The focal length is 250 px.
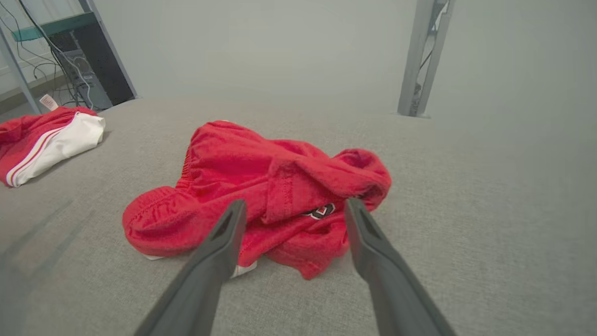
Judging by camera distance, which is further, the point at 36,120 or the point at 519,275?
the point at 36,120

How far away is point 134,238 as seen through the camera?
0.20m

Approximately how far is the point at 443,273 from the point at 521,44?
23.66 inches

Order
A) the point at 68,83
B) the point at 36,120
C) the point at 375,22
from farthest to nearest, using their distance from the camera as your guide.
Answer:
the point at 68,83 → the point at 375,22 → the point at 36,120

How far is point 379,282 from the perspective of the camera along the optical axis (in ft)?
0.23

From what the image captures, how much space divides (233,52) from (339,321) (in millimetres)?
767

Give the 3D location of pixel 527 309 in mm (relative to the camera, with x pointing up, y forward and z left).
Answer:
(-97, 157, -158)

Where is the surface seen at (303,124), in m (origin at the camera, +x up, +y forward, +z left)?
(0.068, 0.392, -0.007)

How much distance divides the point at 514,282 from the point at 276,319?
0.582ft

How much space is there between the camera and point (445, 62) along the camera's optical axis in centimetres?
59.7

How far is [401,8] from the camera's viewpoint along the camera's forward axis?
0.56 m

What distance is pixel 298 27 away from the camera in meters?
0.65

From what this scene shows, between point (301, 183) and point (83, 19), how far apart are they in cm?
185.7

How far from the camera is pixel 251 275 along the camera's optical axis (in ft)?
0.64

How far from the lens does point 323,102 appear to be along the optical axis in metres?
0.75

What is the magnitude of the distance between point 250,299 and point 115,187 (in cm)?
23.8

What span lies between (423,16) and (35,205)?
0.77m

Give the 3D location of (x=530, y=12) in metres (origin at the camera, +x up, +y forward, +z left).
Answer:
(0.309, 0.488, -0.460)

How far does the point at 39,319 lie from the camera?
187 millimetres

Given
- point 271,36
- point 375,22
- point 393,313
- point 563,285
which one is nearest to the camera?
point 393,313

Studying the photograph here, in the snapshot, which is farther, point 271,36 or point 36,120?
point 271,36

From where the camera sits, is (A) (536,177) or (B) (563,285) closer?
(B) (563,285)

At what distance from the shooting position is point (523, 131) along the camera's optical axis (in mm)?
612
